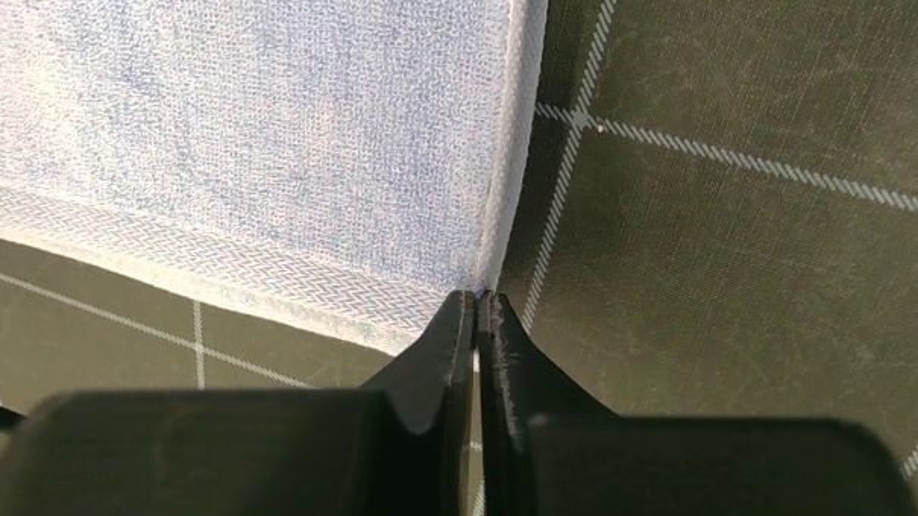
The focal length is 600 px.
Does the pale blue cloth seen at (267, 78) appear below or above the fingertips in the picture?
above

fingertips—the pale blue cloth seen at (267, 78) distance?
roughly 7.9 cm

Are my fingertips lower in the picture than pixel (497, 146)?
yes

